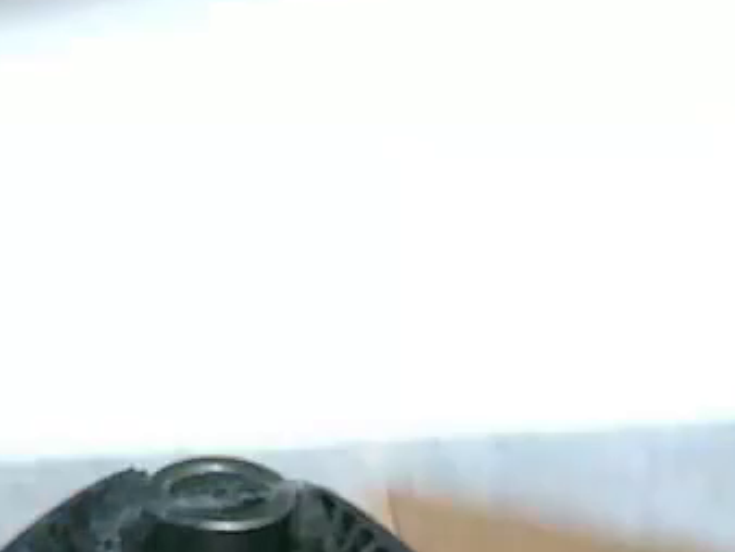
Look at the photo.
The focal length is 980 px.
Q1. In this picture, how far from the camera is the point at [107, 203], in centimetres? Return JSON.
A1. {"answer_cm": 50.3}

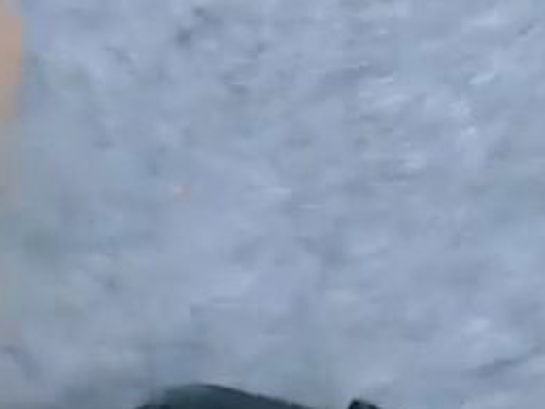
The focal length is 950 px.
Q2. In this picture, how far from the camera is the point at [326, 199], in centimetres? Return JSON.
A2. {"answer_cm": 21.8}

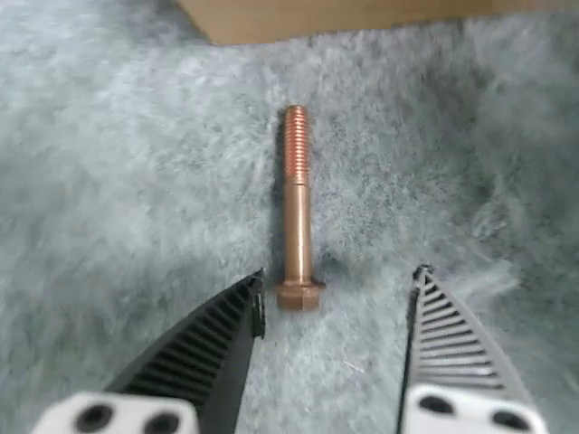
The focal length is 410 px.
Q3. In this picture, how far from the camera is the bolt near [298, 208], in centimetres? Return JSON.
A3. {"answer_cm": 14.4}

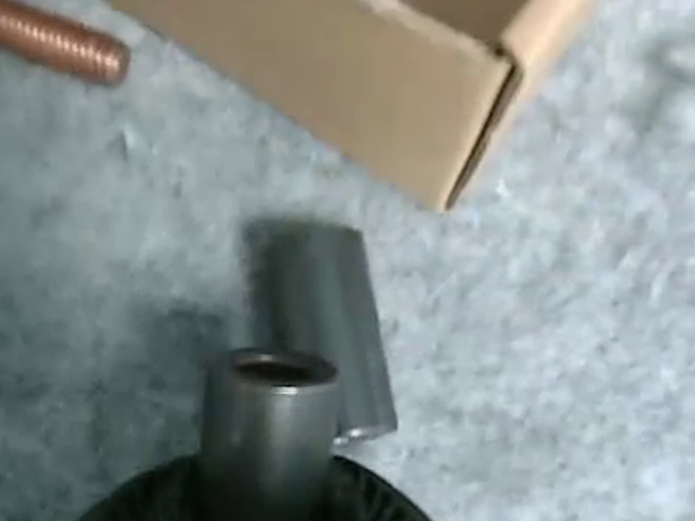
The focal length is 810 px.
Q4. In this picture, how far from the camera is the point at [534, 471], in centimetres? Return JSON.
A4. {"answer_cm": 14.3}

